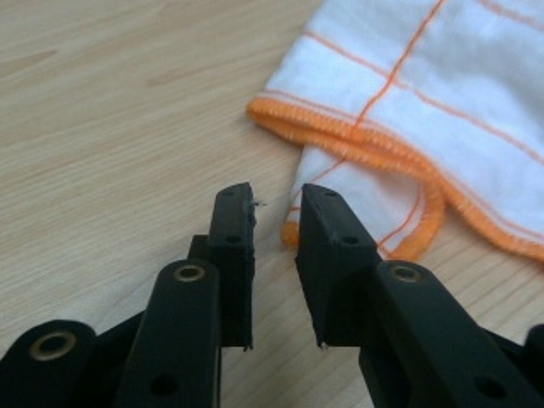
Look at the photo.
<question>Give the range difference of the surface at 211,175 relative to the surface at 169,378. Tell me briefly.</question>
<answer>By about 4.4 in.</answer>
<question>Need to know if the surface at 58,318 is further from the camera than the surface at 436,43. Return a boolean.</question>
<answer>False</answer>
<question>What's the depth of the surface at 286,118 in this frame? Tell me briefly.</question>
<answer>The depth is 6.2 in.</answer>
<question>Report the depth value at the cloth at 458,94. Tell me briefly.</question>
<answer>Maybe 6.8 in.</answer>
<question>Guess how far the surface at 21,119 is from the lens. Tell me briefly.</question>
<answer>Its depth is about 6.8 in.</answer>
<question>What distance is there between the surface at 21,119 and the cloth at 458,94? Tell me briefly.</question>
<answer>That's roughly 8.2 in.</answer>
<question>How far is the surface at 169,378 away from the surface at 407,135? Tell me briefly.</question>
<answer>It's about 5.3 in.</answer>
